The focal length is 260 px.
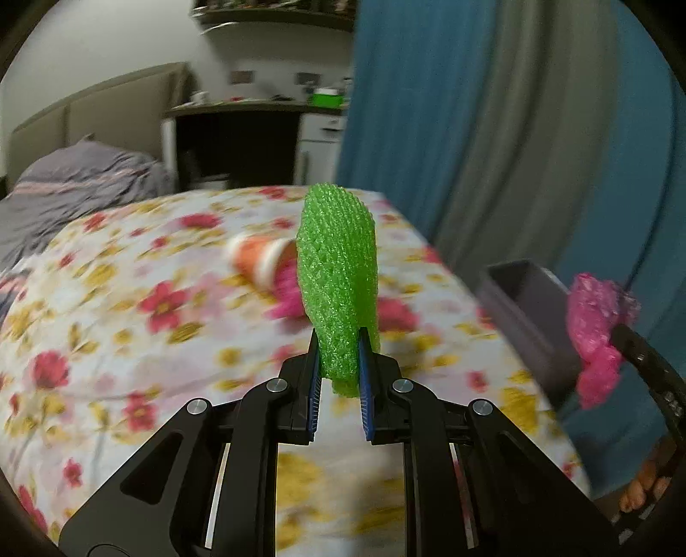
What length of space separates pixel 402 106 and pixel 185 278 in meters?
0.800

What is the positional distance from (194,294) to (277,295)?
108 millimetres

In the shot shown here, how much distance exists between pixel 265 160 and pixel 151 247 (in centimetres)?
116.9

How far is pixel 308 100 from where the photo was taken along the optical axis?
1.461 meters

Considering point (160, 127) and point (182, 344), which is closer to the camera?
point (182, 344)

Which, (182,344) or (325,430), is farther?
(182,344)

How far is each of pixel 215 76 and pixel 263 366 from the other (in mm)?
1838

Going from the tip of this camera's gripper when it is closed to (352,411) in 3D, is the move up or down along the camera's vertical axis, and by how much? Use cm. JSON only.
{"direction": "down", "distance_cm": 8.8}

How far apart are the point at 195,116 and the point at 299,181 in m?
0.742

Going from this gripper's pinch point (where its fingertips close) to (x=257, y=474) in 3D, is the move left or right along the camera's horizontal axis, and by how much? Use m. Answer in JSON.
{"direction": "left", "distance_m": 0.018}

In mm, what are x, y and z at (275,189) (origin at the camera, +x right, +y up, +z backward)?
(-147, 188, -557)

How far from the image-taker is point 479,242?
532mm

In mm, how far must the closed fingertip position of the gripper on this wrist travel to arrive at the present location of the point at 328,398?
115

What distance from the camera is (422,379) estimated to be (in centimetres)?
24.2

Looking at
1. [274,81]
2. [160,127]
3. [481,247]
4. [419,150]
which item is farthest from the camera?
[274,81]

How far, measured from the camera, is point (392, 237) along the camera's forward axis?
18.20 inches

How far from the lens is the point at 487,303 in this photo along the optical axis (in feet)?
1.097

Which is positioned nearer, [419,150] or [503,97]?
[503,97]

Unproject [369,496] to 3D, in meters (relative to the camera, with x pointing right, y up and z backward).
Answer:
(0.023, -0.174, -0.146)

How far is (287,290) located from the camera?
266 millimetres

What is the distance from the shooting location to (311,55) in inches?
51.43

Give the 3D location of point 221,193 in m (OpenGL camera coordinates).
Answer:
(-0.259, 0.171, -0.508)

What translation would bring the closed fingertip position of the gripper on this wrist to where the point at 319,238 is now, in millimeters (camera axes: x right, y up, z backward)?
(-10, 52, -1)

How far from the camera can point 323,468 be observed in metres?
0.163

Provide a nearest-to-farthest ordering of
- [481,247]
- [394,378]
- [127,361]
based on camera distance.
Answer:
[394,378] → [127,361] → [481,247]

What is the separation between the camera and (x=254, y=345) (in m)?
0.245

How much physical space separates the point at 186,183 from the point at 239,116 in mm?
478
